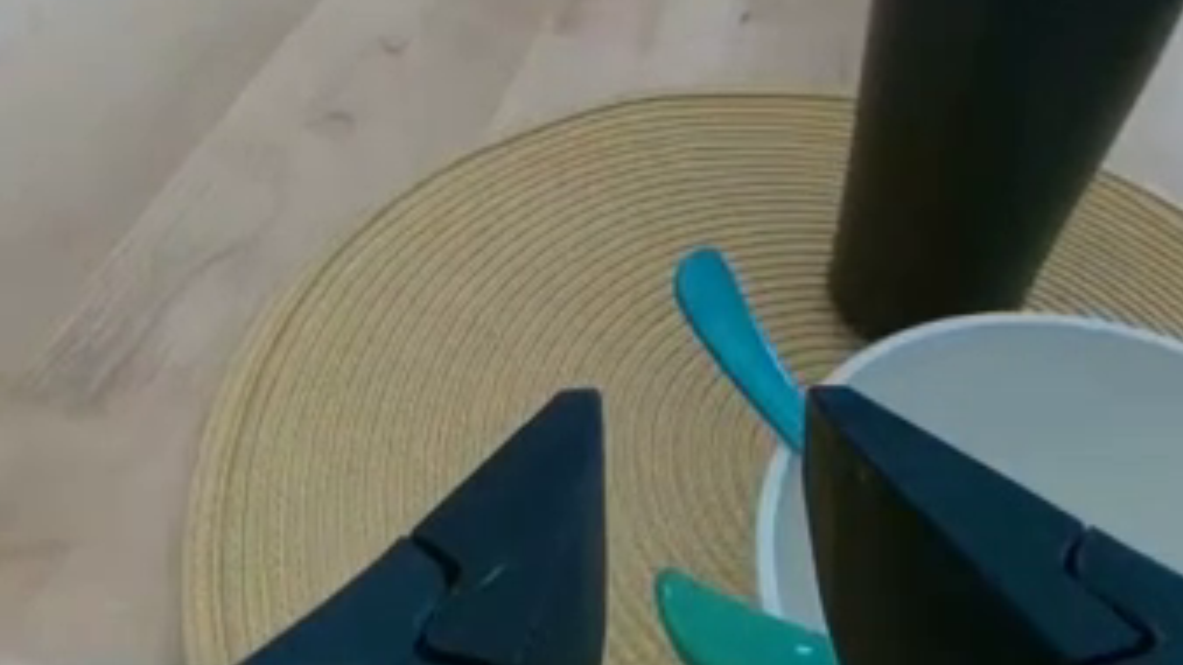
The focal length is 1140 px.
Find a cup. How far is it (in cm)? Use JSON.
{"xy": [1065, 36], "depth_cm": 25.9}
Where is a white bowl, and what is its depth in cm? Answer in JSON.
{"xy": [1121, 421], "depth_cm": 26.7}
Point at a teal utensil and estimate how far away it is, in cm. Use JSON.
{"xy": [740, 649], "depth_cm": 18.4}
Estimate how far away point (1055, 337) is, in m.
0.264
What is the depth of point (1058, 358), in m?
0.265
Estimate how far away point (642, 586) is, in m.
0.286
